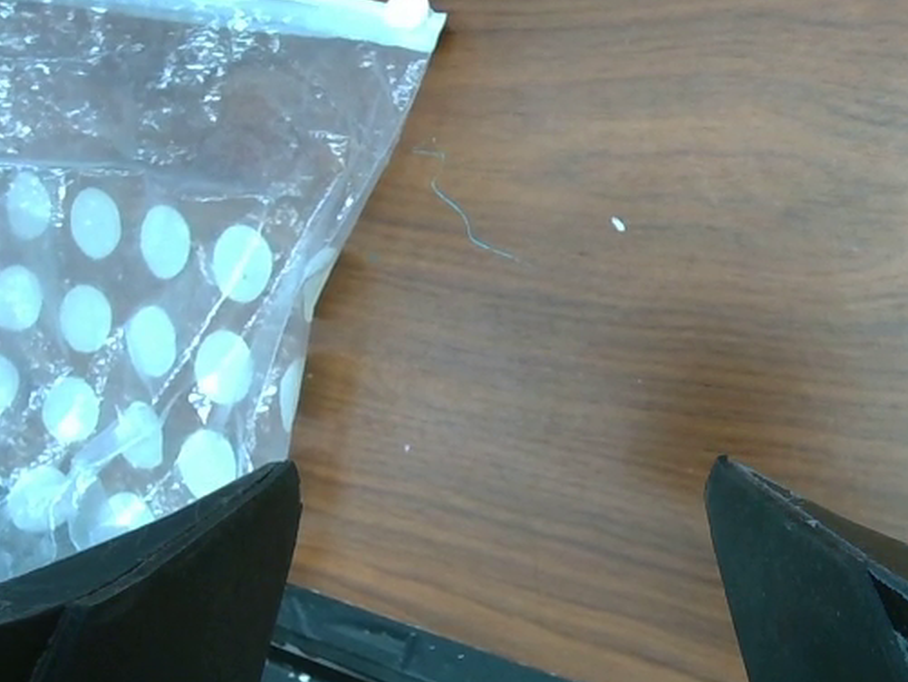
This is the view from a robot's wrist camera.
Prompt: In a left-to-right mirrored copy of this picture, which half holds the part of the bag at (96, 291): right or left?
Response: right

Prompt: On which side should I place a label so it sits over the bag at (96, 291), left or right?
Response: left

